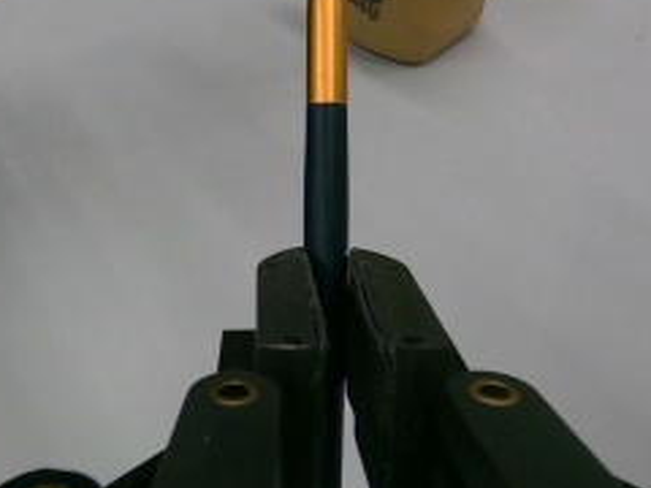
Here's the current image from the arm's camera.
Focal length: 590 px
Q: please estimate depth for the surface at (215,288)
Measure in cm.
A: Close to 23.3 centimetres.
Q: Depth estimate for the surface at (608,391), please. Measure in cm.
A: It's roughly 19.7 centimetres from the lens.
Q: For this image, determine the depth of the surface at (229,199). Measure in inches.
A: Estimated at 10.4 inches.
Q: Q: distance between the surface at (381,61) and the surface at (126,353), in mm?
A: ~203 millimetres
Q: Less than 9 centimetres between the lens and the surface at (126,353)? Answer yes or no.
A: No.
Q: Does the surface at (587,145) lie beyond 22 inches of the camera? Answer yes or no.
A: No.
